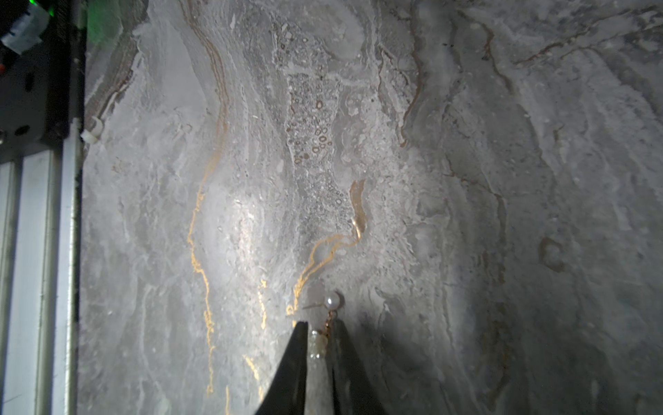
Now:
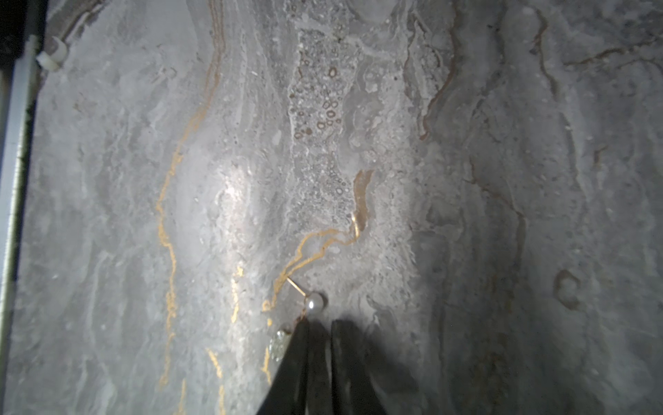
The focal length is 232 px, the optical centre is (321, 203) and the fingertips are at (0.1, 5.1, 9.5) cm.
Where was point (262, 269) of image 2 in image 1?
[282, 278]
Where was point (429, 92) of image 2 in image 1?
[402, 106]
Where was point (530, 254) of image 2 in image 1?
[512, 228]
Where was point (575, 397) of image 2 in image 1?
[577, 351]
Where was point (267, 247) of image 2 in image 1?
[283, 259]
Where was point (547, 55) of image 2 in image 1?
[497, 59]
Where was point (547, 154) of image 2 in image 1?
[512, 141]
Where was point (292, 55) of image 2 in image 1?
[284, 96]
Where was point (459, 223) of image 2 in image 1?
[446, 212]
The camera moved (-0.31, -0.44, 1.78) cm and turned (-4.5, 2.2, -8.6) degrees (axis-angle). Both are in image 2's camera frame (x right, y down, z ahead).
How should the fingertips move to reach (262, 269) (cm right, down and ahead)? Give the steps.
Same point in image 1: (282, 278)
Lens distortion: small
Without the rotation = (282, 278) rotated by (4.5, -2.2, 8.6) degrees = (264, 252)
Disparity in y = 252 - 269 = -17 px
Pixels from centre = 252 - 203 = 49 px
Depth = (focal length * move down - pixels from centre * move ahead) / disparity = (232 * (-0.44) - 49 * 1.78) / (-17) = (-102.08 - 87.22) / (-17) = -189.3 / (-17) = 11.1 cm
Right of the camera ~ -2.8 cm
Down from the camera ~ 2.9 cm
From the fingertips = (right, down, depth) - fingertips = (-2.8, 2.9, 11.1) - (0.1, 5.1, 9.5) = (-2.9, -2.2, 1.6) cm
Between the fingers? no
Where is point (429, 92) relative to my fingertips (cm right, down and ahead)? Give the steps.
Same point in image 1: (402, 106)
Lens distortion: small
Without the rotation = (402, 106) rotated by (4.5, -2.2, 8.6) degrees = (410, 98)
Disparity in x = 410 - 429 = -19 px
Pixels from centre = 410 - 321 = 89 px
Depth = (focal length * move right - pixels from centre * move ahead) / disparity = (232 * (-0.31) - 89 * 1.78) / (-19) = (-71.92 - 158.42) / (-19) = -230.34 / (-19) = 12.1 cm
Right of the camera ~ 5.6 cm
Down from the camera ~ -5.4 cm
From the fingertips = (right, down, depth) - fingertips = (5.6, -5.4, 12.1) - (0.1, 5.1, 9.5) = (5.5, -10.5, 2.6) cm
Between the fingers? no
